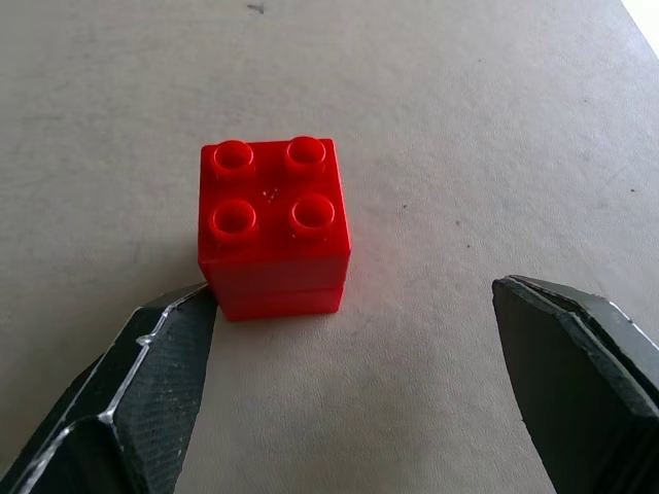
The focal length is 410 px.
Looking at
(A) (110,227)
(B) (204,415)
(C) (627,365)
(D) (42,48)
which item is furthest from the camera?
(D) (42,48)

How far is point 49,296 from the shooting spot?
0.348 ft

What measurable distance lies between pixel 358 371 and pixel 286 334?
0.066 feet

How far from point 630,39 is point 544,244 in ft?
0.382

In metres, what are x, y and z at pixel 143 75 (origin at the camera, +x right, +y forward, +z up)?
(-0.065, 0.146, 0.063)

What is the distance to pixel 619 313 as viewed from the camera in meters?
0.069

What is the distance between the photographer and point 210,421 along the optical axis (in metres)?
0.094

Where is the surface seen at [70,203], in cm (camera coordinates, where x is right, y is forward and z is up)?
(-7.5, 12.0, 1.4)

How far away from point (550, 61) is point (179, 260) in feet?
0.521

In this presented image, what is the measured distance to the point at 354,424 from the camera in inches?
3.75

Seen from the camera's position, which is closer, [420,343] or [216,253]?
[216,253]

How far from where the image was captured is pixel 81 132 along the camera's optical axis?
0.133m

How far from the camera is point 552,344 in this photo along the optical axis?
7.1 centimetres

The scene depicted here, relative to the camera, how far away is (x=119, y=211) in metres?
0.120

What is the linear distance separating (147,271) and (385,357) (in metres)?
0.067

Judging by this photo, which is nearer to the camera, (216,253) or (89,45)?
(216,253)

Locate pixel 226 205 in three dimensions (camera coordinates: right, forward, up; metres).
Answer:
(-0.019, 0.082, 0.009)

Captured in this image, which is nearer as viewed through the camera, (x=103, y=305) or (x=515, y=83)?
(x=103, y=305)

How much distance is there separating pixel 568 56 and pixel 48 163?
19.5 centimetres

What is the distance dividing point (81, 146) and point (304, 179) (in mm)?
86

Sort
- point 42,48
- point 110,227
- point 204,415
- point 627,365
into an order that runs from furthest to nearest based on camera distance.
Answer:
point 42,48, point 110,227, point 204,415, point 627,365

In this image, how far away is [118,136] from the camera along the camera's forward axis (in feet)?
0.436

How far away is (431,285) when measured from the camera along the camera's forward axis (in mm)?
113
